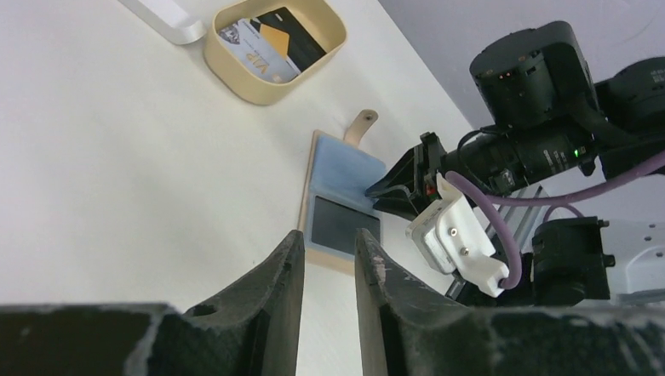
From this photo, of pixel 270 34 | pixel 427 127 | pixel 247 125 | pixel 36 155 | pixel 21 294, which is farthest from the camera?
pixel 427 127

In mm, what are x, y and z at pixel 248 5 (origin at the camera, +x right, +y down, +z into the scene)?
(-92, -200, 402)

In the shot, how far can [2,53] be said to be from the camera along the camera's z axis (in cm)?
28.1

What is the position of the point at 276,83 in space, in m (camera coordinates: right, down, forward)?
(-0.056, -0.103, 0.365)

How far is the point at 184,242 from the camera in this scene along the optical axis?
0.978ft

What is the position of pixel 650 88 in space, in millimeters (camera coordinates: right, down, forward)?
(221, -69, 253)

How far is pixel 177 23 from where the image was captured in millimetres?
358

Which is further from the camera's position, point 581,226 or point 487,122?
point 487,122

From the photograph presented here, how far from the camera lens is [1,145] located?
0.257 m

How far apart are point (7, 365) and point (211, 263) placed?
0.941 feet

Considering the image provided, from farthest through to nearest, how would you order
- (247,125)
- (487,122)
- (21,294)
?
1. (487,122)
2. (247,125)
3. (21,294)

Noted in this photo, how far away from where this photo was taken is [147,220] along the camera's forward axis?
11.39 inches

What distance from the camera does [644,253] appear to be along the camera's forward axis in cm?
34.3

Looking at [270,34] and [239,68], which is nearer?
[239,68]

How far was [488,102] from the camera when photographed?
282mm

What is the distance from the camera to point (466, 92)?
27.41 inches

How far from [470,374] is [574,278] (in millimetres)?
418

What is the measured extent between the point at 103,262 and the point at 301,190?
0.612 ft

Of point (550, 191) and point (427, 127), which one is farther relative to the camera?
point (550, 191)

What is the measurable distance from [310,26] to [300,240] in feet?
1.396

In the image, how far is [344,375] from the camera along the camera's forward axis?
0.327m

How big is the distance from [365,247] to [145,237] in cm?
22.8

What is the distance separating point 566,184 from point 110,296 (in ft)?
2.385
